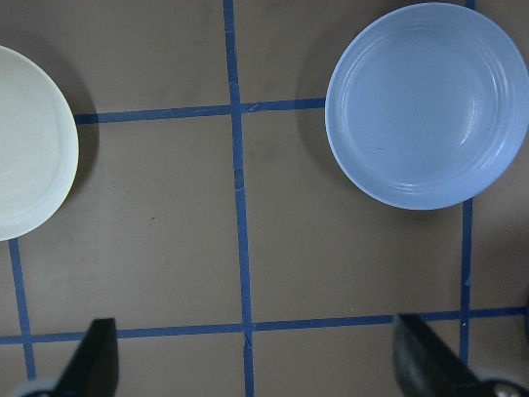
Please say distance from gripper finger tip until the blue plate seen at [427, 104]. No need to be exact. Say it as you would aloud.
thirty-eight centimetres
